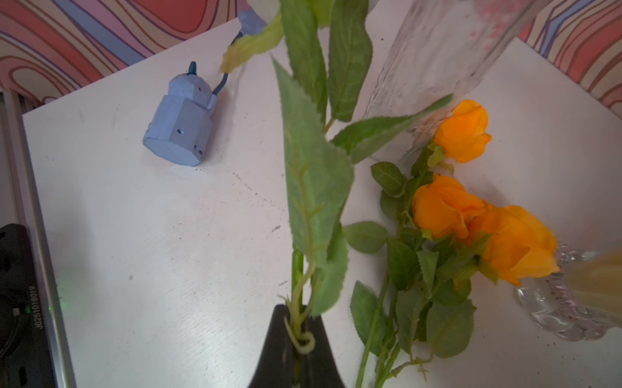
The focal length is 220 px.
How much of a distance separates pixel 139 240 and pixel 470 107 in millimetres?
392

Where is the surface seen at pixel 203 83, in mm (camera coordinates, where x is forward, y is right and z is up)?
(266, -118, 125)

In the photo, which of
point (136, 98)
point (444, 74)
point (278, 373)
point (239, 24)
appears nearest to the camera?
point (278, 373)

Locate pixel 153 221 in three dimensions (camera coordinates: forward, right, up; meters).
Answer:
(0.257, -0.174, -0.031)

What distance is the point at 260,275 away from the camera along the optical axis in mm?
237

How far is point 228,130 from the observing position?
29.7 cm

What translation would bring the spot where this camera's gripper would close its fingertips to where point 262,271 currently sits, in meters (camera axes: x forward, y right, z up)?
(0.144, -0.043, -0.030)

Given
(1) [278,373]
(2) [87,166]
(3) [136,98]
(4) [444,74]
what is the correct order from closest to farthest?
(1) [278,373] → (4) [444,74] → (2) [87,166] → (3) [136,98]

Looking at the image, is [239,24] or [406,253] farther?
[239,24]

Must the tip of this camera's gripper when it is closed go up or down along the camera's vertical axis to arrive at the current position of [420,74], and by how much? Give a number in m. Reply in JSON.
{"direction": "up", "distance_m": 0.140}

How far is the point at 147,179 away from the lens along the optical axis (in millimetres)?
274

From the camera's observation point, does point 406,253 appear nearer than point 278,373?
No

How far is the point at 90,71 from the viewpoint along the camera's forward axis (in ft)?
1.180

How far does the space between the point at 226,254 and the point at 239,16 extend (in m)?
0.334

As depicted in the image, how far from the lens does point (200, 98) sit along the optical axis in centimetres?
26.0

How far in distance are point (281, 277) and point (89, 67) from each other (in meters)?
0.443

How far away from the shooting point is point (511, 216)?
0.201m

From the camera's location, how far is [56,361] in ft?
0.694

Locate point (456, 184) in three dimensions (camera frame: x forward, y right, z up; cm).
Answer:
(21.3, 15.3, 0.9)

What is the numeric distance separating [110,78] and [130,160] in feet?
0.483

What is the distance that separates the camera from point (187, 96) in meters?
0.251

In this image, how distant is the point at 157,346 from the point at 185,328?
0.029m

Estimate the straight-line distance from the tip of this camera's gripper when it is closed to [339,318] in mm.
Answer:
152

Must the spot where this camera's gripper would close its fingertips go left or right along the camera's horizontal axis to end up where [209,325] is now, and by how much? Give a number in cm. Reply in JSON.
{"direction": "left", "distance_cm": 9.3}

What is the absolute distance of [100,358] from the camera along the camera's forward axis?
8.42 inches

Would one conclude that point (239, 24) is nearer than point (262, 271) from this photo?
No

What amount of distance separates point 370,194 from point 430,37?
155 mm
